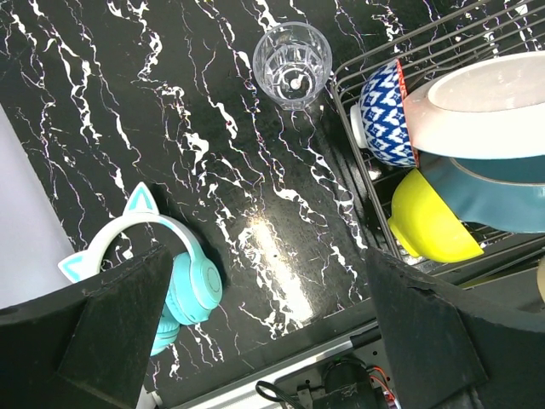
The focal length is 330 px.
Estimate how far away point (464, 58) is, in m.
0.41
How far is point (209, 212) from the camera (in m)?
0.46
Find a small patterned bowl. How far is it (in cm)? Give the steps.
Position in the image: (379, 125)
Edge pixels: (373, 73), (388, 164)
Span in the image = sqrt((388 - 373)**2 + (164 - 73)**2) = 92 px
Real span ~ 9.3 cm
Distance from the camera = focal length * real span / span in the image = 330 * 9.3 / 92 = 33.4 cm
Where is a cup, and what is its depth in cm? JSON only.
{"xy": [292, 61], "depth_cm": 43.2}
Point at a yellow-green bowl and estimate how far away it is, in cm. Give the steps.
Position in the image: (427, 227)
Edge pixels: (396, 190), (454, 262)
Span in the image = sqrt((454 - 396)**2 + (262 - 190)**2) = 92 px
Real span ~ 9.2 cm
Distance from the camera = focal length * real span / span in the image = 330 * 9.2 / 92 = 33.0 cm
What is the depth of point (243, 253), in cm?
46.0
